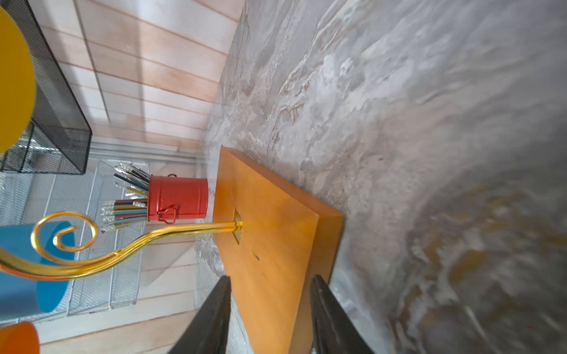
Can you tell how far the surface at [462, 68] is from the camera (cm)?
6.7 cm.
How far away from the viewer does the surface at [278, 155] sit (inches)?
6.8 in.
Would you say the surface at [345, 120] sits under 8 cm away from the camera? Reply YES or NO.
NO.
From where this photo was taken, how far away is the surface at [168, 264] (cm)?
60.1 cm.
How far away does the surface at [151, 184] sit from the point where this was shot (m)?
0.402 m.
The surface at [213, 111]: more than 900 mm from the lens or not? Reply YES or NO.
NO.
